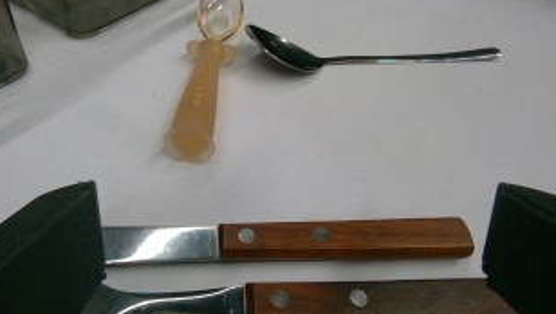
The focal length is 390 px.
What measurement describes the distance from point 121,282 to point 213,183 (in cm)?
5.4

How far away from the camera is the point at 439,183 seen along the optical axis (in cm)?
18.9

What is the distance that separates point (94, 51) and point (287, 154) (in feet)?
0.393

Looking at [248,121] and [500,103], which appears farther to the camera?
[500,103]

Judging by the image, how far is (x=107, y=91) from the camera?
0.189 meters

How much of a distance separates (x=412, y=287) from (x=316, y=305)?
3.6 cm

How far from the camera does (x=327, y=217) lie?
0.163 meters

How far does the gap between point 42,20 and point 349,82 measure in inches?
7.04

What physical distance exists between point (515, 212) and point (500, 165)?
0.142 m

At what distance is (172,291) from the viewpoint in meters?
0.129

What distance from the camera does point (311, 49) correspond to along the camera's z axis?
0.247 metres

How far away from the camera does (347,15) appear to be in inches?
11.27

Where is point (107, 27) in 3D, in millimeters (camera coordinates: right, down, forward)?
(-98, -74, 223)

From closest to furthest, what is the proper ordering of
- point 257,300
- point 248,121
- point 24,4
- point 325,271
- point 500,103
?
point 257,300 < point 325,271 < point 248,121 < point 24,4 < point 500,103

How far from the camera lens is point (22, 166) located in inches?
5.98

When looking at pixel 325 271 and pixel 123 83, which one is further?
pixel 123 83

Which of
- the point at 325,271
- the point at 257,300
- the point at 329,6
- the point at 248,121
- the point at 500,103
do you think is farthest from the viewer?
the point at 329,6

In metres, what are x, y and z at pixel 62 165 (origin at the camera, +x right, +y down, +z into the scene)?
(-0.089, 0.003, 0.156)

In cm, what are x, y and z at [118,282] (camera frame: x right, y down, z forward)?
(-5.4, 4.2, 12.7)

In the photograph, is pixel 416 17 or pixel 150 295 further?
pixel 416 17

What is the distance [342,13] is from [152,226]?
214 mm

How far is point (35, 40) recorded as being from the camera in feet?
0.672

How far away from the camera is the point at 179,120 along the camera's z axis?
0.165 m
